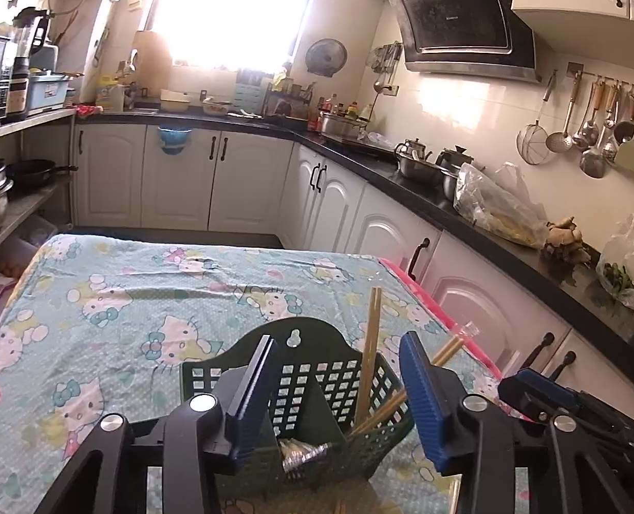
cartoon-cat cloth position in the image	(103, 301)
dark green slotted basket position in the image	(304, 394)
